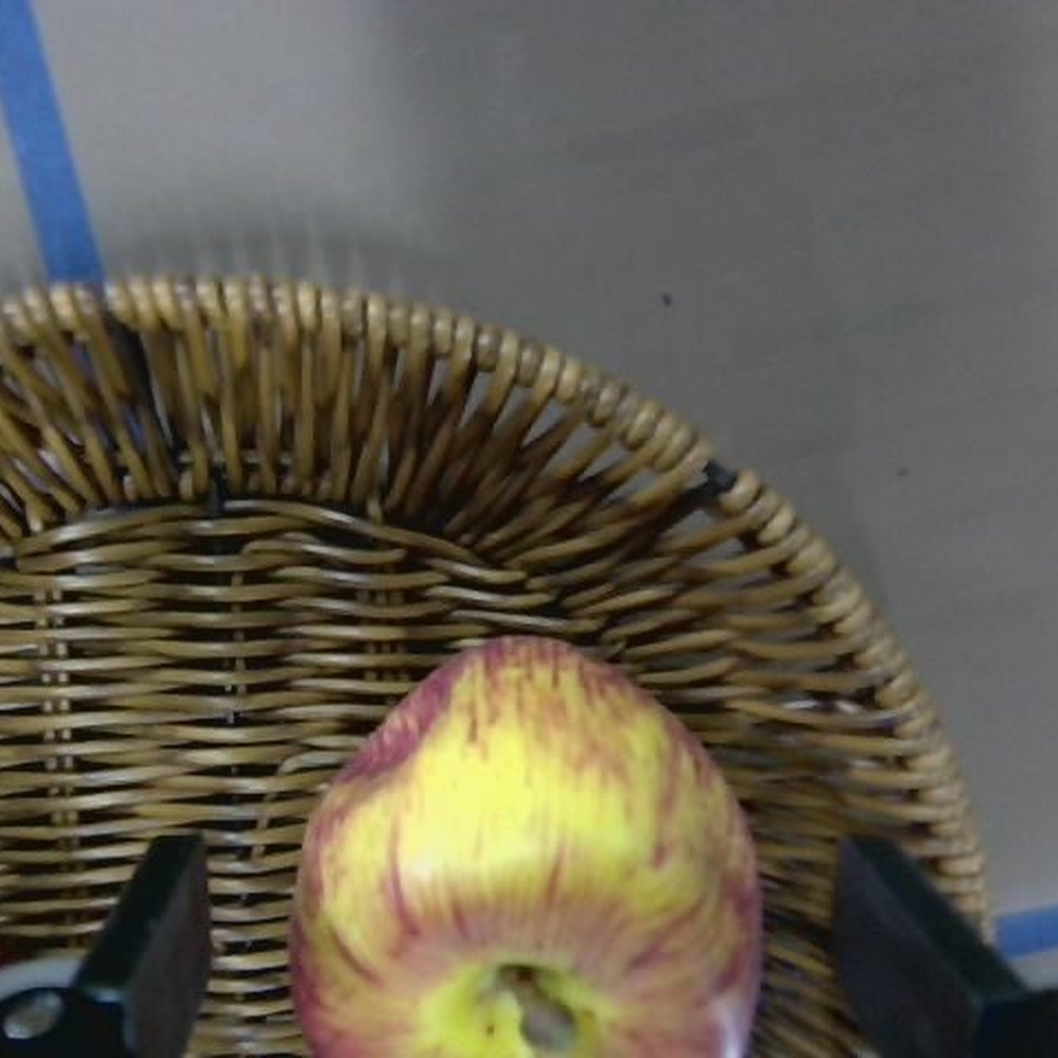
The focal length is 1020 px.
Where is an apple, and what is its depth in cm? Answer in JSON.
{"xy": [527, 880], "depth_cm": 12.4}
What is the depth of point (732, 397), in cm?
18.7
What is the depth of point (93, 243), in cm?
17.8
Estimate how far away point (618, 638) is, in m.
0.183
